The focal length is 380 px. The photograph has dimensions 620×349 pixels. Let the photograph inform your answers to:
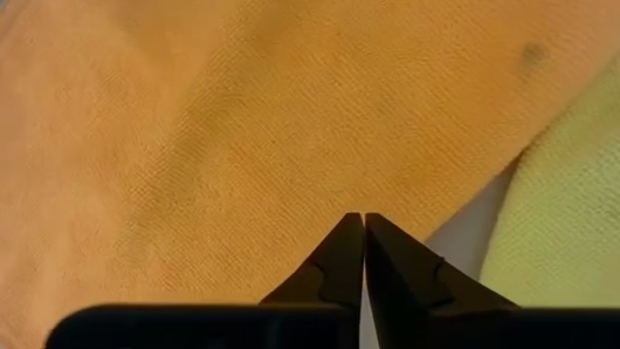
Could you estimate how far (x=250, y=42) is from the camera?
0.153 meters

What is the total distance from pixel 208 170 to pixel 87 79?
0.233 feet

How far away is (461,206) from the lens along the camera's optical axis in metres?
0.137

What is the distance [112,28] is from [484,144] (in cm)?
16.2

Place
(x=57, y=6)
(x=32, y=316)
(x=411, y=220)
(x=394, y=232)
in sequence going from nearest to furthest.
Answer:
1. (x=394, y=232)
2. (x=411, y=220)
3. (x=57, y=6)
4. (x=32, y=316)

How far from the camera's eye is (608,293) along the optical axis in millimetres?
117

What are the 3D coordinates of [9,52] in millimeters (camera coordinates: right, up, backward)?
(-138, 57, -182)

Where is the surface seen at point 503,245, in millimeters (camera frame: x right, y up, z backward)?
(68, -25, -128)

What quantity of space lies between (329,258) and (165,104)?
0.395 ft

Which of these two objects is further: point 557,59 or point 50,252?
point 50,252

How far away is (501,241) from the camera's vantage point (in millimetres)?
129

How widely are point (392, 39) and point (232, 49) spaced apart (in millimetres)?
65

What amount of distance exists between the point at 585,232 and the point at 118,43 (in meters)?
0.193

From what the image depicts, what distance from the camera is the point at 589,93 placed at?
4.67 inches

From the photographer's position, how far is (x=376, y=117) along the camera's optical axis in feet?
0.465

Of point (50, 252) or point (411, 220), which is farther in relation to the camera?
point (50, 252)

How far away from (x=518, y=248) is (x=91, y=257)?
0.183m

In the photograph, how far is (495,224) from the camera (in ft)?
0.441

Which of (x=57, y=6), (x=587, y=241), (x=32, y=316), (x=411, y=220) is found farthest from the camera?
(x=32, y=316)

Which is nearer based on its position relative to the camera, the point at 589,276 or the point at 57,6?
the point at 589,276

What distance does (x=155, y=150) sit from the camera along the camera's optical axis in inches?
6.67

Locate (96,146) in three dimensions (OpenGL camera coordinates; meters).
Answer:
(-0.096, 0.013, -0.177)

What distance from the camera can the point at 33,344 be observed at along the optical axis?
196 mm
